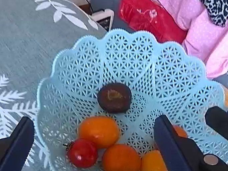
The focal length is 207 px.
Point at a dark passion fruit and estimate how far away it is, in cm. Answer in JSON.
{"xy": [115, 97], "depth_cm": 23.0}
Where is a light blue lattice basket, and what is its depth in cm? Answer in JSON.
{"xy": [140, 58], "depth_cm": 26.8}
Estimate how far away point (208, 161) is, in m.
0.071
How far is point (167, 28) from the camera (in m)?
1.237
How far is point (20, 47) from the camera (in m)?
0.288
